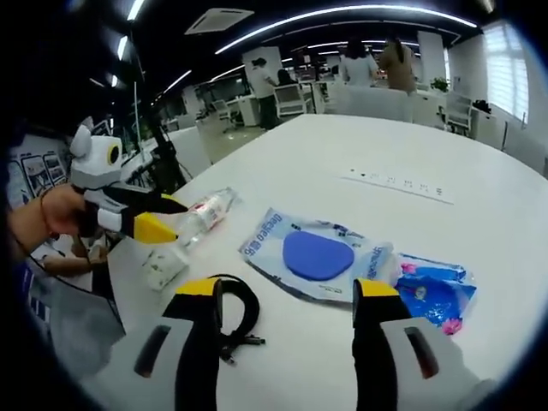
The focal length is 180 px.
Depth to the bottle near (201, 214), please. Report lengths in cm. Format: JSON
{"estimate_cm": 32.4}
Which one is less deep in the scene, the spot at (432, 163) or the packet near (315, 254)? Format: JSON
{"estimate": "packet near (315, 254)"}
Now determine: the spot at (205, 176) or the spot at (276, 247), which is farther from the camera? Format: JSON
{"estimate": "spot at (205, 176)"}
which of the spot at (170, 270) and the spot at (288, 171) does the camera see from farther away
Format: JSON
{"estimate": "spot at (288, 171)"}
Say the depth of the table near (411, 145). Report lengths in cm. Format: JSON
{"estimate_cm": 48.2}
At what distance from the camera does the spot at (406, 224) appear (cm)? Format: JSON
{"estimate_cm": 26.2}
How far away does the spot at (229, 259) sit from the point where this was shot (cm)? Format: JSON
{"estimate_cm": 28.7}
